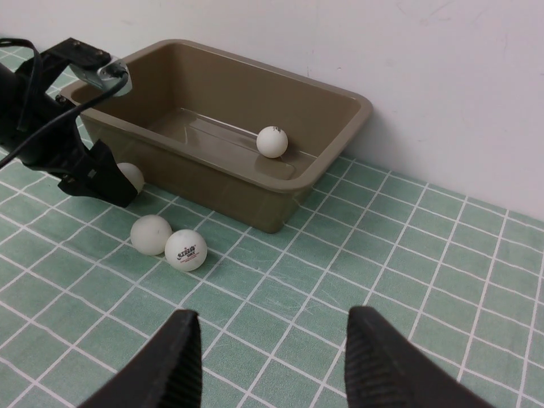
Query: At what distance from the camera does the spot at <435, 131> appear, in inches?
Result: 24.6 inches.
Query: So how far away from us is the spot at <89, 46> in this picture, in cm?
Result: 45.3 centimeters.
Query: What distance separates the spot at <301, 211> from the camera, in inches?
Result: 23.3 inches.
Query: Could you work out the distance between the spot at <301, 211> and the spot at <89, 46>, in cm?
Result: 28.0 centimeters.
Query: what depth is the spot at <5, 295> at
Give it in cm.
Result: 45.4 centimeters.
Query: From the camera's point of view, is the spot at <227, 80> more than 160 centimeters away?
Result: No.
